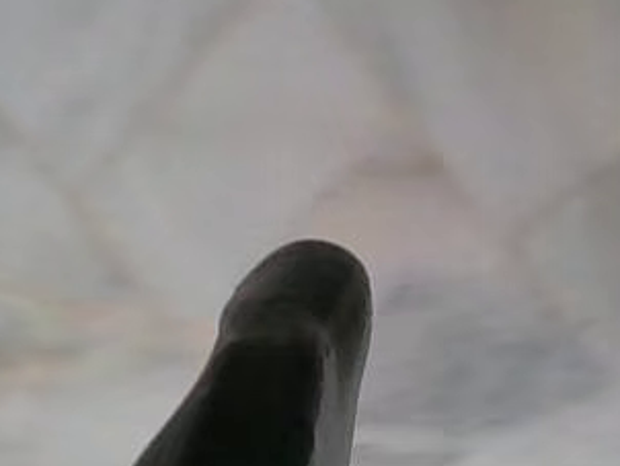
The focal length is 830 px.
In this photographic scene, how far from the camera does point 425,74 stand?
61.6 cm

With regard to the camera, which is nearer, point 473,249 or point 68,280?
point 473,249

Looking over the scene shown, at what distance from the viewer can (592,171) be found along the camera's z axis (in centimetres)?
59.1

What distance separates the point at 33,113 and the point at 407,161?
1.017 ft

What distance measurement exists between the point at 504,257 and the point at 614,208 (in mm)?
91

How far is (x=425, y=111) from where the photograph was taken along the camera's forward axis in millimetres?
619

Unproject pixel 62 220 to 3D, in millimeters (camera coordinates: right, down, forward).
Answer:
(-198, -9, 710)

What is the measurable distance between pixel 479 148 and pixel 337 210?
4.69 inches

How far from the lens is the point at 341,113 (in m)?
0.636

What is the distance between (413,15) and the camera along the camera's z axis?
2.015ft

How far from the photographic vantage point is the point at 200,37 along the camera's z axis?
66.0 centimetres

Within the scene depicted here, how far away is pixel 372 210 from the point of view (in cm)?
63.7

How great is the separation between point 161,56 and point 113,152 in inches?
3.39

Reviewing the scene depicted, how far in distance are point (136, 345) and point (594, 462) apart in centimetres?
37.9

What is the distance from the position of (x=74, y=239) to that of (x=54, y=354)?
101mm

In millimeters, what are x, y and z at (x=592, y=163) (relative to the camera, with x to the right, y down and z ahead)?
(209, -52, 590)

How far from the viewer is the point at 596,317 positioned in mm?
598

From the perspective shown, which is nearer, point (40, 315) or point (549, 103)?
point (549, 103)

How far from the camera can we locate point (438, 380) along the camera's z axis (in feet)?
2.081

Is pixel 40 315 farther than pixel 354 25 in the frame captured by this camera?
Yes

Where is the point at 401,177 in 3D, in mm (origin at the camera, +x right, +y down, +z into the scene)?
(70, -42, 629)
